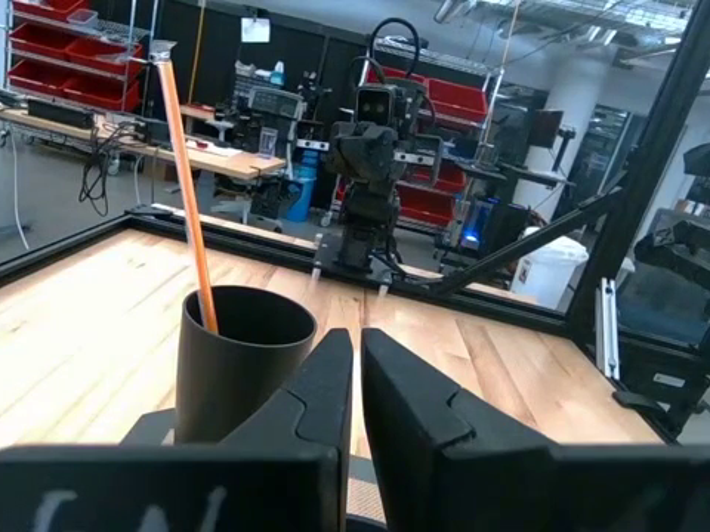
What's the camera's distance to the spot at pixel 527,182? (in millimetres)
Approximately 3730 millimetres.
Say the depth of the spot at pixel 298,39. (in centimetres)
The spot at pixel 298,39 sits about 395.8 centimetres away.
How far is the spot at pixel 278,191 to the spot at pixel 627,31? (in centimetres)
My estimate is 365.1 centimetres.
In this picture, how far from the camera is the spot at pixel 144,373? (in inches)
Roughly 15.8 inches from the viewpoint.
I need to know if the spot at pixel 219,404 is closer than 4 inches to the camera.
No.
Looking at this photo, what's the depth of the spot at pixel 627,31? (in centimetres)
It's 434.4 centimetres away.
